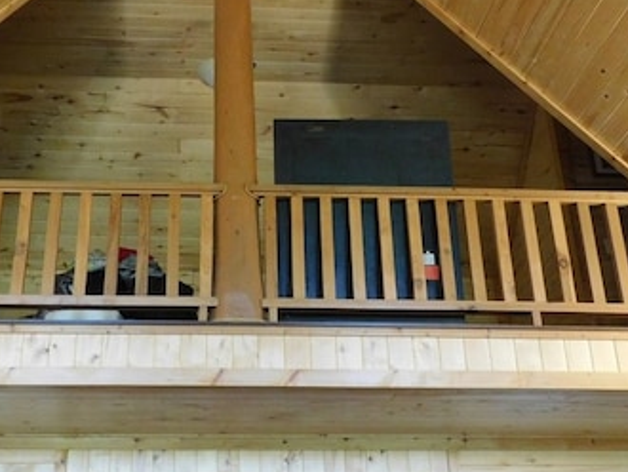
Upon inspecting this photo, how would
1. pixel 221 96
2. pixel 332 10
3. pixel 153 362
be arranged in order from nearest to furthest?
pixel 153 362 < pixel 221 96 < pixel 332 10

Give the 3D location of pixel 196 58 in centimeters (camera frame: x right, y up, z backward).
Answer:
(-87, 132, -649)

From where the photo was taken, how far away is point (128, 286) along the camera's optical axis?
4.51m

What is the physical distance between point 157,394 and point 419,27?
12.2 feet

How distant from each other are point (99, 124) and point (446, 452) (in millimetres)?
3542

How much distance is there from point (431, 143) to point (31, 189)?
236 centimetres

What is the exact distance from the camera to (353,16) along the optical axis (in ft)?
20.7

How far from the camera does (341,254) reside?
14.7 ft

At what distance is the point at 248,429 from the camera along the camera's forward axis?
4.57 metres

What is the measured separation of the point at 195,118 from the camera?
21.9ft

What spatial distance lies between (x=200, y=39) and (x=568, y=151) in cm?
280

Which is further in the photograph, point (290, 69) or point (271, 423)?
point (290, 69)

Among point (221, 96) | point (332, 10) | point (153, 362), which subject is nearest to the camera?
point (153, 362)

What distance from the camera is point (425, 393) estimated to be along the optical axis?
4001 mm

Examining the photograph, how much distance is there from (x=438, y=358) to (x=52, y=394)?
171cm

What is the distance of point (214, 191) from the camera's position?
4.16 metres

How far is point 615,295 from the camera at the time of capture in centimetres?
636

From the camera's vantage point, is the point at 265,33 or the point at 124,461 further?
the point at 265,33

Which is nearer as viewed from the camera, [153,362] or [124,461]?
[153,362]

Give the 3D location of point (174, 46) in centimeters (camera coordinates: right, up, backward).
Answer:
(-103, 139, -640)

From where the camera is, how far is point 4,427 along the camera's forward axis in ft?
14.4

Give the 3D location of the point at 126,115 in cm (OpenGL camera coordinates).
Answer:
(-143, 92, -661)

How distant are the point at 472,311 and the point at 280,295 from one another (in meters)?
0.96
